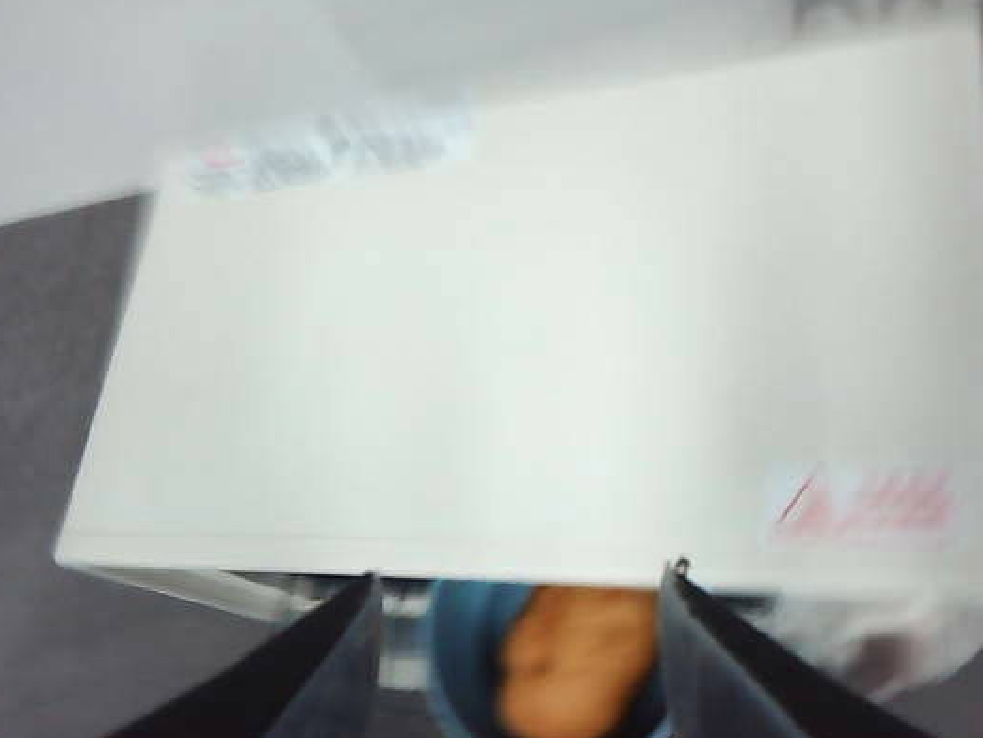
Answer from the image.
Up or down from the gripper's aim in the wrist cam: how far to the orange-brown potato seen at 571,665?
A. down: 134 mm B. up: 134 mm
A
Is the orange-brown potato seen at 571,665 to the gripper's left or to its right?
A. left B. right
B
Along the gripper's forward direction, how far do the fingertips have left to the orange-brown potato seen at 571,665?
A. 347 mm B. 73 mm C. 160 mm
C
